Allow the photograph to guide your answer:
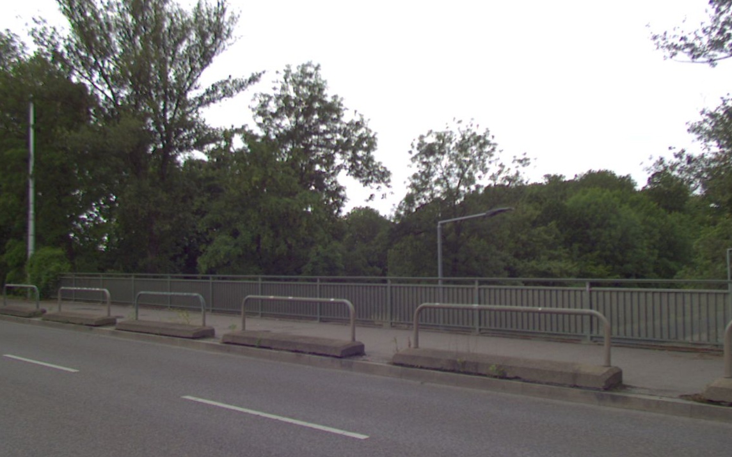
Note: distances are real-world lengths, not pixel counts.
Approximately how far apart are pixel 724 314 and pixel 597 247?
55.0 metres

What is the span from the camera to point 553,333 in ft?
42.3

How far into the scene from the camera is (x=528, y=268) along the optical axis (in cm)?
5114

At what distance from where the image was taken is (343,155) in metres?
35.5

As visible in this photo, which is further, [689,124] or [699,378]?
[689,124]

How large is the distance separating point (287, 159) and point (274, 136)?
150 cm

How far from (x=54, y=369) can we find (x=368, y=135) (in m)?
29.5

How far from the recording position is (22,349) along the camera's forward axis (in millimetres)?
13593

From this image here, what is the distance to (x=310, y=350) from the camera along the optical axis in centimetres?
1093

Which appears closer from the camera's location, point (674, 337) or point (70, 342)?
point (674, 337)

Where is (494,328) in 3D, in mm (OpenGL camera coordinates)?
(2791, -2099, -13792)

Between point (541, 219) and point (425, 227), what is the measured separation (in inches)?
1257

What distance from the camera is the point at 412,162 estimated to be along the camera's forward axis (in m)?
39.8

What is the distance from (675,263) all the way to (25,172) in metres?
65.2

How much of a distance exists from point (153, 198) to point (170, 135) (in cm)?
385

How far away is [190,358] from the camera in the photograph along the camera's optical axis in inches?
483

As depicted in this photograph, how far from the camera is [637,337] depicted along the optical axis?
11804 millimetres

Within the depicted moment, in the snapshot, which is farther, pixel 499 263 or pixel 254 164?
pixel 499 263

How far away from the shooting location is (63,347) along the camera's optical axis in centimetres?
1410

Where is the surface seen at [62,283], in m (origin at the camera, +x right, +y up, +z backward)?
(-13.42, -2.38, -27.94)

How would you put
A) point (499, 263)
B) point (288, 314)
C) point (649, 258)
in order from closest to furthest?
point (288, 314) → point (499, 263) → point (649, 258)

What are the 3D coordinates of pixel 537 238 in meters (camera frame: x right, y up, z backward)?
(14.80, -0.82, -55.16)

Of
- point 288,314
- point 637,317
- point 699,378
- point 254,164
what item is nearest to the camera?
point 699,378
